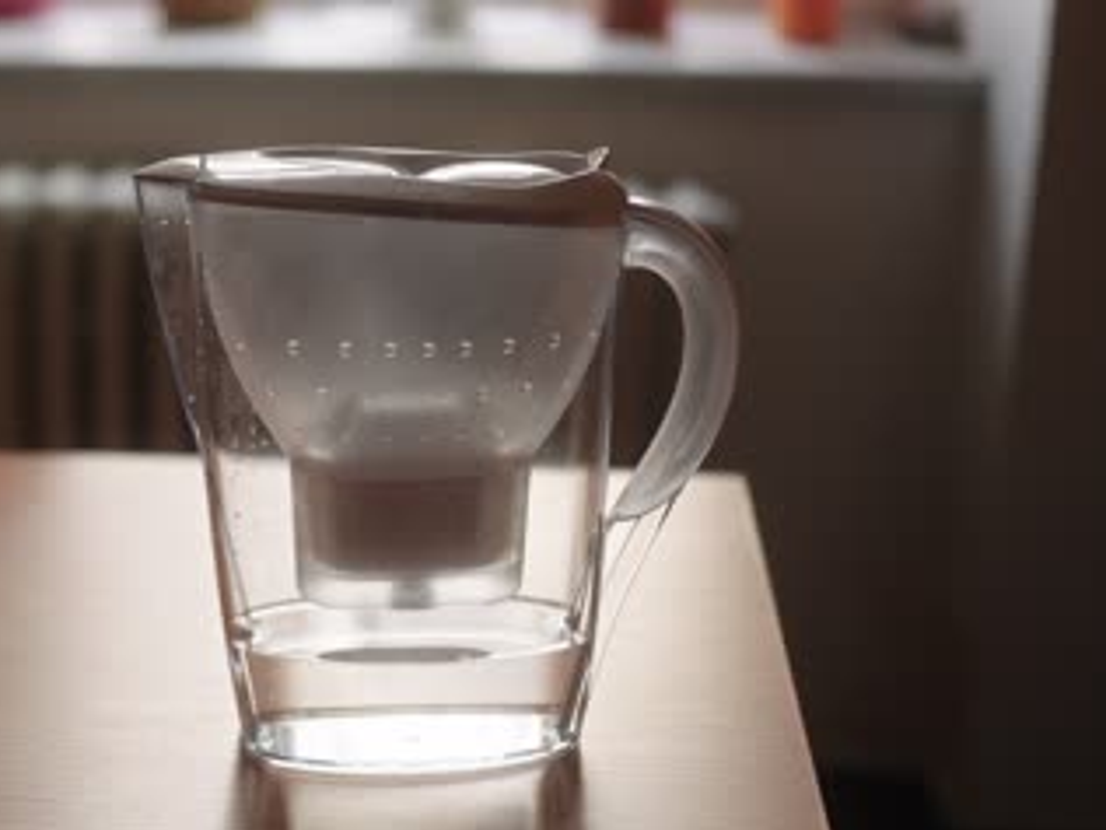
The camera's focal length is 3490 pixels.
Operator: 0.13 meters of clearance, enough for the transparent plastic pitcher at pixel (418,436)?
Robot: no
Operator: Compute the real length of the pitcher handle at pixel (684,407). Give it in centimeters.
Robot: About 22 centimeters.
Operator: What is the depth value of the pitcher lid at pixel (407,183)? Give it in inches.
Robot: 58 inches from the camera.
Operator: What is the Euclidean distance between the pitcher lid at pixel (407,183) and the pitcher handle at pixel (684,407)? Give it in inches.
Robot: 7 inches
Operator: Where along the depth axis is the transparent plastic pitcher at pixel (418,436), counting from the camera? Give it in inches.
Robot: Looks like 60 inches.
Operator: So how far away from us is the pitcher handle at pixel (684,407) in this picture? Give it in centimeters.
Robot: Looks like 156 centimeters.
